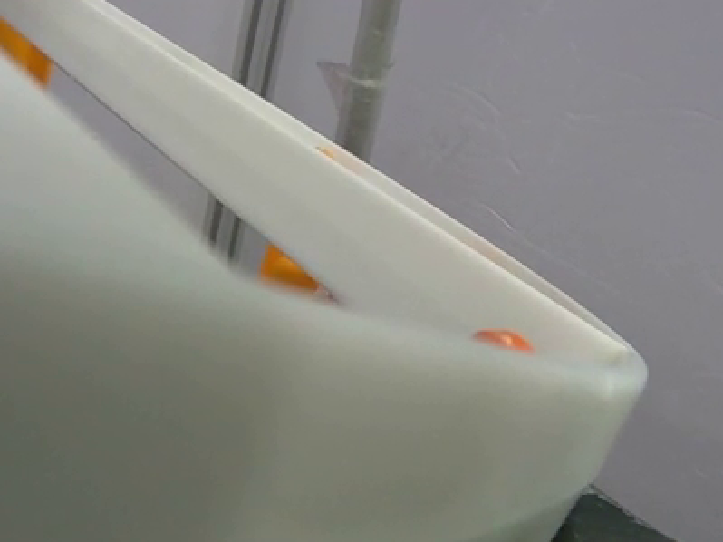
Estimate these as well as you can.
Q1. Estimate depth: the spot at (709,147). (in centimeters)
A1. 52.9 cm

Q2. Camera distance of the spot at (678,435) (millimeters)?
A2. 582 mm

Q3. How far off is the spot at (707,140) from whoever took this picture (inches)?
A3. 20.8 in

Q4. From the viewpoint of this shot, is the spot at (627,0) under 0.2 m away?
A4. no

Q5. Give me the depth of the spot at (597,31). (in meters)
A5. 0.559 m

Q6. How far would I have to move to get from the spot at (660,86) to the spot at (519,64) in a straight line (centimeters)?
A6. 11.0 cm

